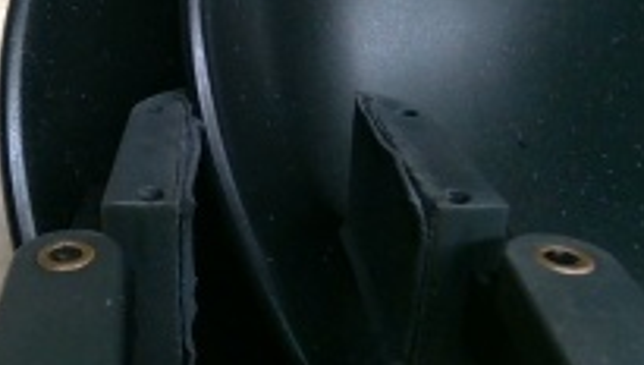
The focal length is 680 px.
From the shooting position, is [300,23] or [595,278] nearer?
[595,278]

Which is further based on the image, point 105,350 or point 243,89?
point 243,89

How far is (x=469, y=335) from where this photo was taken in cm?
7.9

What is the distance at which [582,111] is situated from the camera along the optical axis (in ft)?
0.593

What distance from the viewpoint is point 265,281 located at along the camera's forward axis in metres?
0.090

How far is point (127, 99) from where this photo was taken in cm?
9.7

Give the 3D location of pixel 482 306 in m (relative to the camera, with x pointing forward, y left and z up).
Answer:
(0.076, -0.016, -0.013)

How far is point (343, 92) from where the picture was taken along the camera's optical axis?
5.50 inches

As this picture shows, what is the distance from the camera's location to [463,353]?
0.081 meters

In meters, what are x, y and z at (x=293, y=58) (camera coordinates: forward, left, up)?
(0.132, 0.006, 0.024)

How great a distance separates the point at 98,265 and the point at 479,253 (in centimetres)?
4.1

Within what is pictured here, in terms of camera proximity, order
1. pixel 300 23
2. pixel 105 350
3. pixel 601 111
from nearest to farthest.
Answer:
pixel 105 350
pixel 300 23
pixel 601 111

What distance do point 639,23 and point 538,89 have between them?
43 millimetres

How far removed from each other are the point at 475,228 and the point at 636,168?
0.120 meters

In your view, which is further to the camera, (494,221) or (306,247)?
(306,247)

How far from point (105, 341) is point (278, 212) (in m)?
0.045

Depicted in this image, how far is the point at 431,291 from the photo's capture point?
78mm

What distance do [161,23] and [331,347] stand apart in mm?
58

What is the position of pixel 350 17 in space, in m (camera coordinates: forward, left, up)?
(0.152, -0.006, 0.037)

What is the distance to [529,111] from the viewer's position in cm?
17.4

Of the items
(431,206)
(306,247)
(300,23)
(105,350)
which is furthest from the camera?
(300,23)

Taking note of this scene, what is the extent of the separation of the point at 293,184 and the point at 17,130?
1.81 inches

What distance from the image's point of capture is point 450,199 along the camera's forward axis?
0.258 feet
